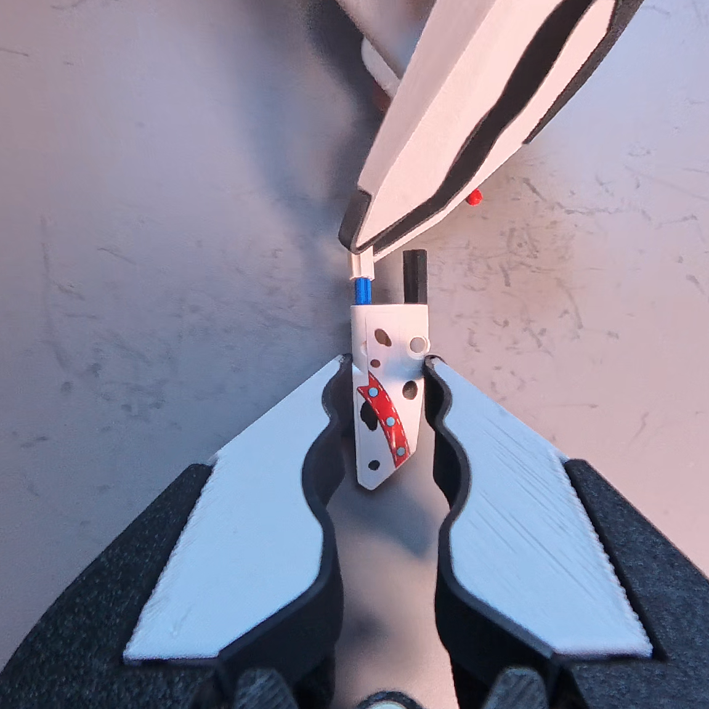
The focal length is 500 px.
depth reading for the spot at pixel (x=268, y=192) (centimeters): 17
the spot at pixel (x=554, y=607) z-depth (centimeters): 6
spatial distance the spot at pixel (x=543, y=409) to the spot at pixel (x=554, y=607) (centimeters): 11
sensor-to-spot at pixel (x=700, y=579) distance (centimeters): 7
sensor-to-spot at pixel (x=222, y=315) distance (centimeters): 16
